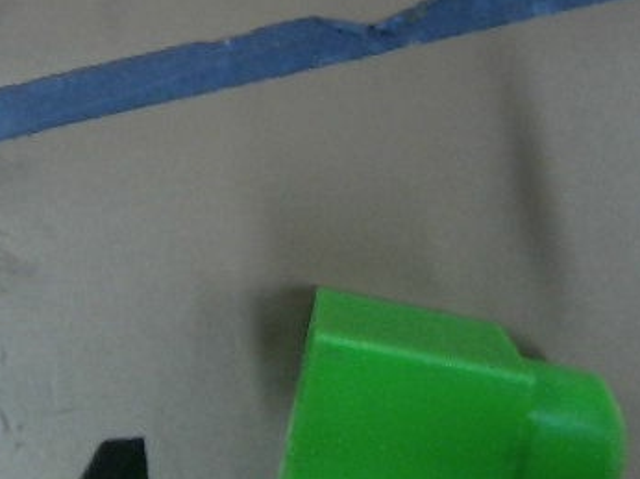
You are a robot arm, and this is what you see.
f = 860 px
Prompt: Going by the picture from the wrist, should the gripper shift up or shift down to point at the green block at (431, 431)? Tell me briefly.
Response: Direction: up.

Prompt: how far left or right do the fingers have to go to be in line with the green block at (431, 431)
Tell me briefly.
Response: Roughly 0.3 cm right.

